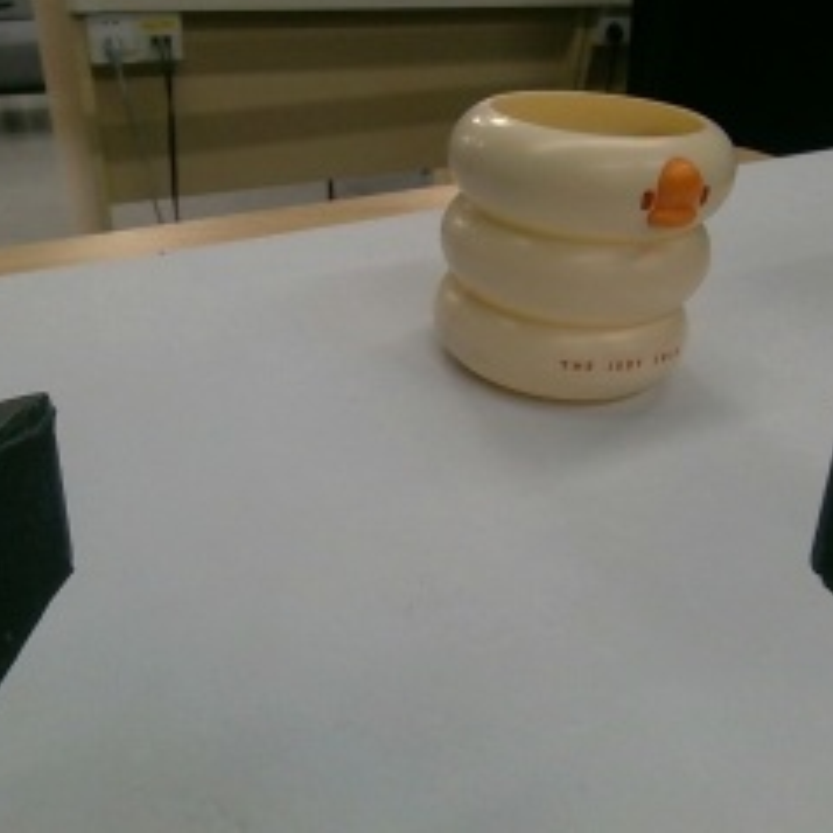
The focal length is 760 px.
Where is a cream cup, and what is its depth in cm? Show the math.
Position in the image: (600, 166)
Edges: (448, 155), (731, 175)
Size in the image = sqrt((731 - 448)^2 + (175 - 155)^2) = 284 px
True size: about 9.6 cm
Distance from the camera = focal length * true size / size in the image = 760 * 9.6 / 284 = 25.7 cm
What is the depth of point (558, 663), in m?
0.19
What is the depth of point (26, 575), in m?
0.08
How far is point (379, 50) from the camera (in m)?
1.61
